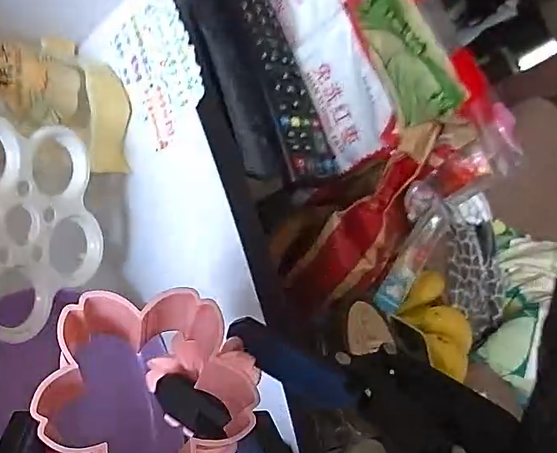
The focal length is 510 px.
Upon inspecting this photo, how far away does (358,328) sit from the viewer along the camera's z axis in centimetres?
32.8

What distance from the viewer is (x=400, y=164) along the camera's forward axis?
340 millimetres

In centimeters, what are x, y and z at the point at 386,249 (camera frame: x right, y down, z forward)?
(8.2, 1.5, 38.3)

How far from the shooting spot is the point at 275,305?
0.262 metres

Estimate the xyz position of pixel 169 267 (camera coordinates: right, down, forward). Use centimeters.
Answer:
(-6.4, 2.4, 29.9)

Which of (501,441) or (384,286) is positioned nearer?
(501,441)

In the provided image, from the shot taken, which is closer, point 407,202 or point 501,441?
point 501,441

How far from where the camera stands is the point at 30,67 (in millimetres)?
276

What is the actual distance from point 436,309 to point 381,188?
195 millimetres

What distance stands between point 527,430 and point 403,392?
6.4 centimetres

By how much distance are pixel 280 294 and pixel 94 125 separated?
0.510 feet

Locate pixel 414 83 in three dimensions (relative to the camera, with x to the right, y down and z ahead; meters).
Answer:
(0.134, -0.134, 0.466)

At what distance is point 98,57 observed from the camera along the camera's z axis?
1.109ft

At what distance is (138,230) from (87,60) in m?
0.124

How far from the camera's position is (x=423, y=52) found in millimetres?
456

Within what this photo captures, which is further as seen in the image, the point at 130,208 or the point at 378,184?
the point at 378,184

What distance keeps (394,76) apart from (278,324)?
321mm

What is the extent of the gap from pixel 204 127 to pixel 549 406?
224mm

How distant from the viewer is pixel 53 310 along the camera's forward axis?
0.797ft

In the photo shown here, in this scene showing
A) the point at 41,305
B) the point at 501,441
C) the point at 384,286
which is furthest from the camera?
the point at 384,286

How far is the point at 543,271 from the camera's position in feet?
4.104

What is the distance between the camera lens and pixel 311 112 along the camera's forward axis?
357 millimetres

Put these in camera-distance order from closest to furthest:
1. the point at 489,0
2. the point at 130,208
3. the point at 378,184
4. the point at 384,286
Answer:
the point at 130,208 → the point at 378,184 → the point at 384,286 → the point at 489,0
